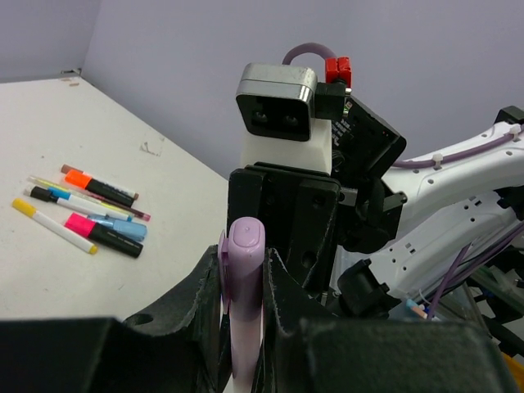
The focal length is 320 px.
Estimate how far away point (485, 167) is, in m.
0.33
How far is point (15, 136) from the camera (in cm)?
50.4
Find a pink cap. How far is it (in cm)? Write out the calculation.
Position in the image: (79, 224)
Opposite edges: (69, 218), (91, 230)
Size in pixels = sqrt((91 - 69)**2 + (230 - 218)**2) = 25 px
Real size ~ 3.3 cm
Depth = focal length * real size / size in pixels = 320 * 3.3 / 25 = 42.2 cm
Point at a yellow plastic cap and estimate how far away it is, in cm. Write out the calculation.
Position in the image: (20, 205)
Opposite edges: (13, 200), (34, 213)
Size in pixels = sqrt((34 - 13)**2 + (213 - 200)**2) = 25 px
Real size ~ 3.1 cm
Depth = focal length * real size / size in pixels = 320 * 3.1 / 25 = 39.7 cm
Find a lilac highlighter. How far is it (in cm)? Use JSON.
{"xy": [241, 250], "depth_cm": 11.7}
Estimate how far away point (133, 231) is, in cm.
47.5
